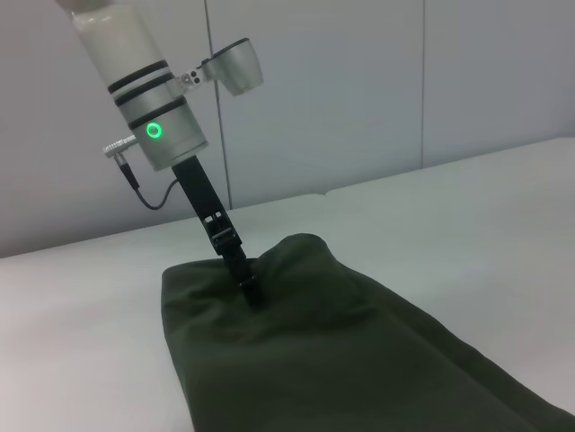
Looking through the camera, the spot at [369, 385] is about 17.1 inches away.
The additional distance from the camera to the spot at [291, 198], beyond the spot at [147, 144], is 17.5 inches.
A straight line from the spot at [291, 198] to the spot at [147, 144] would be 18.2 inches long.
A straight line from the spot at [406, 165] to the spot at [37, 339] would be 27.8 inches long.
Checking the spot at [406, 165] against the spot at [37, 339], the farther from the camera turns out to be the spot at [406, 165].
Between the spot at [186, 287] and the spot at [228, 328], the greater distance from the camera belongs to the spot at [186, 287].
